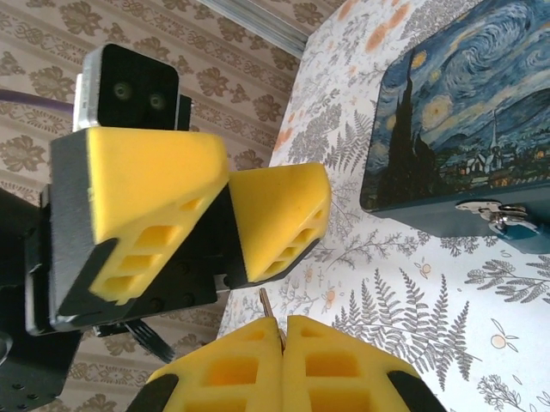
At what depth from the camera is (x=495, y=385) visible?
0.20m

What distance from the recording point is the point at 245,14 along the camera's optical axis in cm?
75.3

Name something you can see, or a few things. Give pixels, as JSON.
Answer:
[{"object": "key", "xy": [265, 302]}]

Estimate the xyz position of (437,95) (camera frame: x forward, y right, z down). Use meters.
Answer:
(0.209, 0.101, -0.069)

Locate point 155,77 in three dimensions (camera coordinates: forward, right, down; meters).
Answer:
(0.176, -0.064, -0.068)

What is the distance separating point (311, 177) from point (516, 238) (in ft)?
0.45

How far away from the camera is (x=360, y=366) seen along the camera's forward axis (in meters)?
0.07

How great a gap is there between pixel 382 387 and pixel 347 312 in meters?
0.29

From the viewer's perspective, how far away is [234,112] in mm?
759

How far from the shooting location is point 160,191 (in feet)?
0.28

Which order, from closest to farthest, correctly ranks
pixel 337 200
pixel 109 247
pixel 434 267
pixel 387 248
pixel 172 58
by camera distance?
pixel 109 247
pixel 434 267
pixel 387 248
pixel 337 200
pixel 172 58

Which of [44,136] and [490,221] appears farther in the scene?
[44,136]

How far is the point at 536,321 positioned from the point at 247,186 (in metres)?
0.18

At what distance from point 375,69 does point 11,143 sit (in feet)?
2.04

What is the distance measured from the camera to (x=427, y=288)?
259 millimetres

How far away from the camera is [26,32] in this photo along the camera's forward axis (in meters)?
0.60

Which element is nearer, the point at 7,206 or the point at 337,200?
the point at 7,206

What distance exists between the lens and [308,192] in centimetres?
13.5
